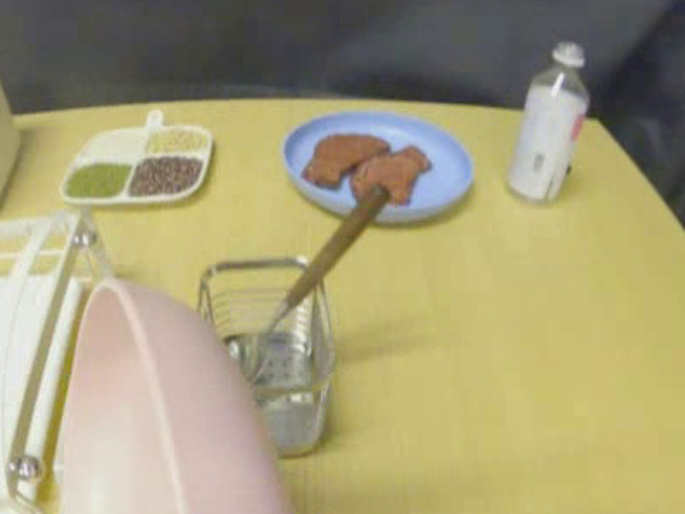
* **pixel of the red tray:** not in view
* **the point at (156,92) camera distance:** 819 millimetres
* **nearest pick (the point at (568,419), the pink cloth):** not visible
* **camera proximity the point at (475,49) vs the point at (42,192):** the point at (42,192)
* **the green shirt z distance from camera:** not in view
